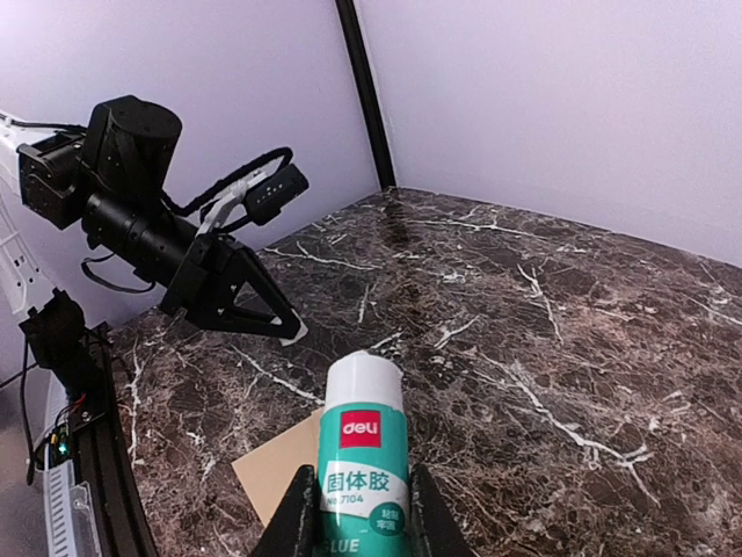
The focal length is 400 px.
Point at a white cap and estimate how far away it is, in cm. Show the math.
Position in the image: (362, 377)
Edges: (327, 381), (400, 381)
Span in pixels = 400 − 327 = 73 px
True span ≈ 2.0 cm
Distance from the camera = focal length × true span / span in pixels = 400 × 2.0 / 73 = 11.0 cm
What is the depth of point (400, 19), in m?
0.692
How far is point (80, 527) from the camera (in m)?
0.273
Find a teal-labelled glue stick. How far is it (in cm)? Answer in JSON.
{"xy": [362, 470], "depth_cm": 8.0}
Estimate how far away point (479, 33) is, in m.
0.576
